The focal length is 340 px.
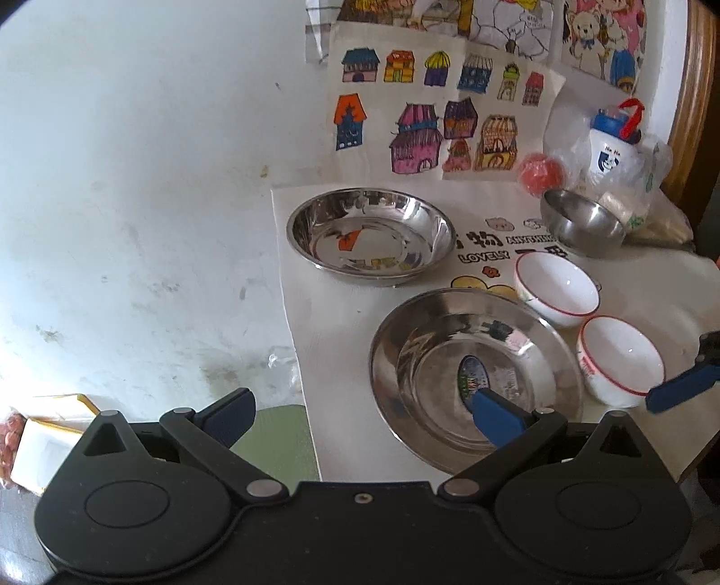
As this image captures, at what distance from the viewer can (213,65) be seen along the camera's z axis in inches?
11.64

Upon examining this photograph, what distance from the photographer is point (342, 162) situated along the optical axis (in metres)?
0.435

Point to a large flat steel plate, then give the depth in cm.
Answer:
(473, 374), 22.9 cm

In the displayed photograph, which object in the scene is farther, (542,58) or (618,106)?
(618,106)

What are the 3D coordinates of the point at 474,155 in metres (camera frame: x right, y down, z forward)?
(0.173, -0.241, 0.465)

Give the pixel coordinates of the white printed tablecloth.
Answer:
(342, 342)

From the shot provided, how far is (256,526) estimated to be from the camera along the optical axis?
0.047 m

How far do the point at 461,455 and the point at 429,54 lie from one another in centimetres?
45.4

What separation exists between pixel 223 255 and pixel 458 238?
35.0 cm

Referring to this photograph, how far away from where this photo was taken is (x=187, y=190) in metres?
0.400

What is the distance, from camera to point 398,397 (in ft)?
0.657

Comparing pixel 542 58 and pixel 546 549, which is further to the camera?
pixel 542 58

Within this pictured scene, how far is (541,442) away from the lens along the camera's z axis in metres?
0.072

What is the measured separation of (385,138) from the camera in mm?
425

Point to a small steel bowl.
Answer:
(581, 221)

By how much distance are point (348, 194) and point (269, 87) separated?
0.178m

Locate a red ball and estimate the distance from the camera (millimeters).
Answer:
(540, 173), 439 millimeters

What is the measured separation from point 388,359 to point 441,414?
0.050 metres

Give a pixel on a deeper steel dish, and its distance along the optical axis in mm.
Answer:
[369, 234], 346 mm

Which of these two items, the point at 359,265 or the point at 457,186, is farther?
the point at 457,186

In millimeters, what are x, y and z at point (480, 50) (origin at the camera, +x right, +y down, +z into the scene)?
(164, -365, 347)

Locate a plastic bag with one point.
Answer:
(651, 169)

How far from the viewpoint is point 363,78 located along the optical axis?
355 mm
